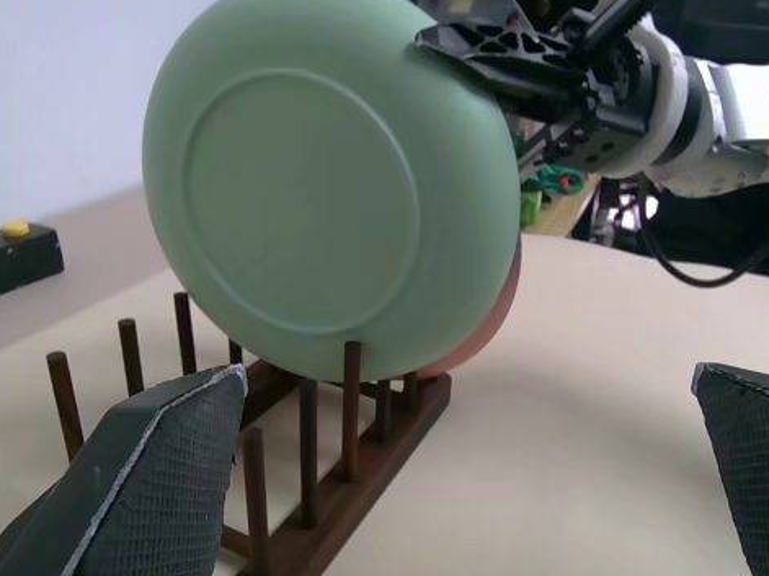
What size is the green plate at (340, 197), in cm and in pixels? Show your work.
True size ≈ 17.1 cm
Edge pixels: (203, 15), (453, 346)
Apparent size = √((453 - 203)² + (346 - 15)²) = 415 px
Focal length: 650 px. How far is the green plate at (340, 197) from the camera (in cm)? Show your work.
Distance from the camera = focal length · true size / apparent size = 650 · 17.1 / 415 = 26.8 cm
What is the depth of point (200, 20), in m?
0.26
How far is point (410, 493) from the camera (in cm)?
31.8
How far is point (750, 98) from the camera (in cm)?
30.4
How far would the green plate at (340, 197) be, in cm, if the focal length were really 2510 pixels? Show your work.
Distance from the camera = focal length · true size / apparent size = 2510 · 17.1 / 415 = 103.4 cm
